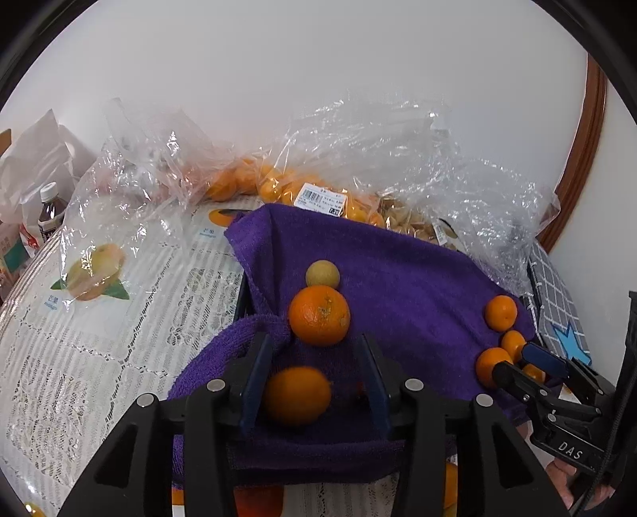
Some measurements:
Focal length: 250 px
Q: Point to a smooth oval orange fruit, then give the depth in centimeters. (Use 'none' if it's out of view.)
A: x=297, y=396, 11cm
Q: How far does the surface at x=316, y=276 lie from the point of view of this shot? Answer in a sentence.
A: The depth is 19cm.
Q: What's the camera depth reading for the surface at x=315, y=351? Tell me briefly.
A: Roughly 16cm.
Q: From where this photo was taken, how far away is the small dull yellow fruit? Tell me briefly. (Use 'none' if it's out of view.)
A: Roughly 19cm from the viewpoint.
